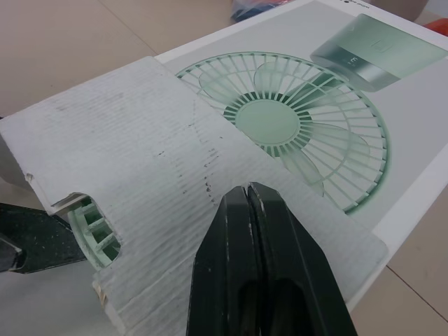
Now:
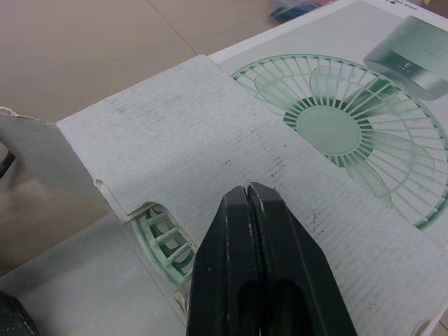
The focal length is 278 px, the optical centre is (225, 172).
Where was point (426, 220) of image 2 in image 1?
[356, 204]
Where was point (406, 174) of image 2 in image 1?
[340, 162]
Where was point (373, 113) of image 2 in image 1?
[314, 105]
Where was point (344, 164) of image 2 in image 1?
[280, 154]
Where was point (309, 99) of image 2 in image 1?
[251, 93]
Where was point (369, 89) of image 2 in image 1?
[312, 82]
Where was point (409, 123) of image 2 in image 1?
[348, 113]
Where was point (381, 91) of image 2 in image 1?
[324, 84]
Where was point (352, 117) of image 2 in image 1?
[292, 109]
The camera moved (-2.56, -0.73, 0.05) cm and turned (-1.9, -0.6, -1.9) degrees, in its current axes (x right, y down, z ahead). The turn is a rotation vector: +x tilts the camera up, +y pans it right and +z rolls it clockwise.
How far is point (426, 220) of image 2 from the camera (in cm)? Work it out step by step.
Same point in image 1: (356, 204)
Lens distortion: small
Corrected for the turn = (356, 204) rotated by (1.9, 0.6, 1.9) degrees = (358, 199)
Parallax in x = 358 - 426 = -68 px
Pixels from centre = 358 - 225 = 133 px
Depth = (focal length * move right - pixels from centre * move ahead) / parallax = (278 * (-2.56) - 133 * 0.05) / (-68) = (-711.68 - 6.65) / (-68) = -718.33 / (-68) = 10.6 cm
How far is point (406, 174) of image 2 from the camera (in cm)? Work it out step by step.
Same point in image 1: (340, 162)
Lens distortion: small
Corrected for the turn = (340, 162) rotated by (1.9, 0.6, 1.9) degrees = (344, 157)
Parallax in x = 344 - 406 = -62 px
Pixels from centre = 344 - 225 = 119 px
Depth = (focal length * move right - pixels from centre * move ahead) / parallax = (278 * (-2.56) - 119 * 0.05) / (-62) = (-711.68 - 5.95) / (-62) = -717.63 / (-62) = 11.6 cm
